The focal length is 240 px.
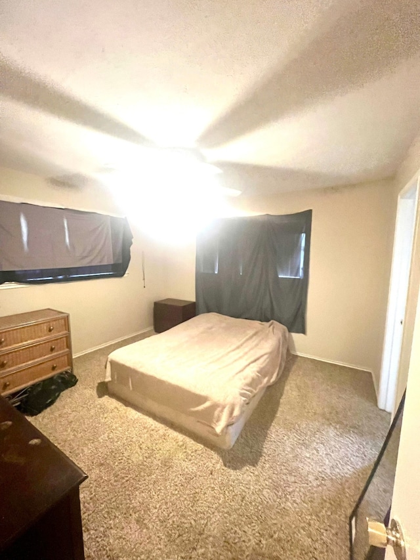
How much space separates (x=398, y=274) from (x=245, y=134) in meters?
1.84

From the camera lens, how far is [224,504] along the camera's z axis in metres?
1.38

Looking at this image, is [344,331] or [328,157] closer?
[328,157]

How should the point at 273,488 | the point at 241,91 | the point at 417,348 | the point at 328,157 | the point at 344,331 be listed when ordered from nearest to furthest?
the point at 417,348
the point at 241,91
the point at 273,488
the point at 328,157
the point at 344,331

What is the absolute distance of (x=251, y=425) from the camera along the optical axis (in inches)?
79.3

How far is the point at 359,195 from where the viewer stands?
9.39ft

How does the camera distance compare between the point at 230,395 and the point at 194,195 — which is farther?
the point at 194,195

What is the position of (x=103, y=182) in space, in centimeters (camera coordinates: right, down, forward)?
(-135, -124, 298)

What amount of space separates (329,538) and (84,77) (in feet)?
8.68

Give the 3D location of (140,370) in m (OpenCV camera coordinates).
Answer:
(-0.61, 0.80, 2.09)

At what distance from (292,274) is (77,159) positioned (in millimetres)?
2889

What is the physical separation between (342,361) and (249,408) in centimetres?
181

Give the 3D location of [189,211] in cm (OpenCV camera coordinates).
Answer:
(-32, -105, 362)

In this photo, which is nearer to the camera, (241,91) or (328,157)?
(241,91)

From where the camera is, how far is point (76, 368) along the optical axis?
115 inches

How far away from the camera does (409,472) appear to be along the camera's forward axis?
0.56m

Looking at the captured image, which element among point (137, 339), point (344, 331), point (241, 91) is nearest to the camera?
point (241, 91)

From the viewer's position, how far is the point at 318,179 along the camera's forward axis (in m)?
2.72

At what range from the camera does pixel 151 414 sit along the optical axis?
2.12 metres

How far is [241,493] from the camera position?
1444 mm

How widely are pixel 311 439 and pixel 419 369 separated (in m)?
1.72

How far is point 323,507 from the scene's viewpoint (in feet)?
4.50

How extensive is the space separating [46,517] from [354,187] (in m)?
3.64
